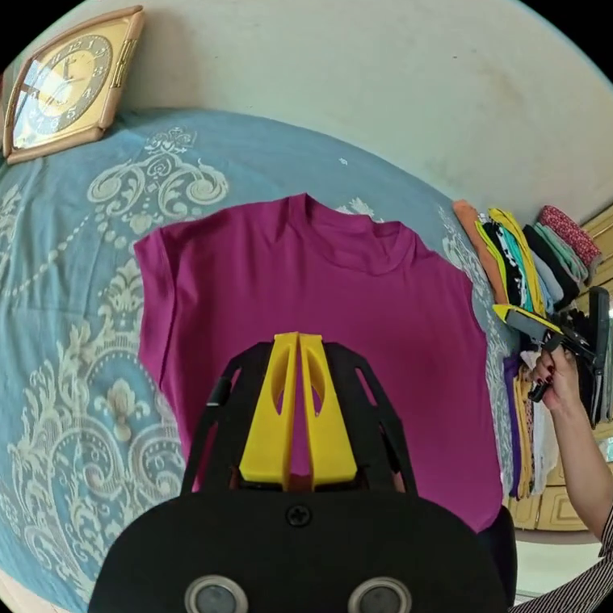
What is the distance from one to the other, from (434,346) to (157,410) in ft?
1.641

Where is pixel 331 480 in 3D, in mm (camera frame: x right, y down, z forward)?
(8, 50, 54)

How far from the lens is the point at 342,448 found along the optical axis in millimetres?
62

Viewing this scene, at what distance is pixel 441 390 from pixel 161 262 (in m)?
0.539

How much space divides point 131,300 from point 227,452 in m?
0.298

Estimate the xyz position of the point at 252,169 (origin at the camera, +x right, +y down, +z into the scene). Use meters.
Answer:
(-0.113, -0.304, 0.448)

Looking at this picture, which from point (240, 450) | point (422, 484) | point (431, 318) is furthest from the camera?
point (431, 318)

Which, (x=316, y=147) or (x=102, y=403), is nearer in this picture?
(x=102, y=403)

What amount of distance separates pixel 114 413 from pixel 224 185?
0.424 meters

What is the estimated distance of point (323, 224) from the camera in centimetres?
43.7

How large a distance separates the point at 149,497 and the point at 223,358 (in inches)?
7.95

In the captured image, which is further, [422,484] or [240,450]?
[422,484]

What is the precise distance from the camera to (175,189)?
35.8cm

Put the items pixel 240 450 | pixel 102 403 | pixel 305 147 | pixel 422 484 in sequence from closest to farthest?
pixel 240 450
pixel 102 403
pixel 422 484
pixel 305 147

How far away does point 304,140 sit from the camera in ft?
1.905

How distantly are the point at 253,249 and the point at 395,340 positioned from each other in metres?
0.293

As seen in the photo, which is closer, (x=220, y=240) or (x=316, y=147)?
(x=220, y=240)

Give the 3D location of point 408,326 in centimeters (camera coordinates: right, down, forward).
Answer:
(20.2, 3.5, 42.6)

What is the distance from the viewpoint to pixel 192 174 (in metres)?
0.386

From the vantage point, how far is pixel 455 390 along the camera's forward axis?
413 mm

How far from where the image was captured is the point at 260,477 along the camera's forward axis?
53mm

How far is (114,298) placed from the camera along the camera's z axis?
0.811 feet

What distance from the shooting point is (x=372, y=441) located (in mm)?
64
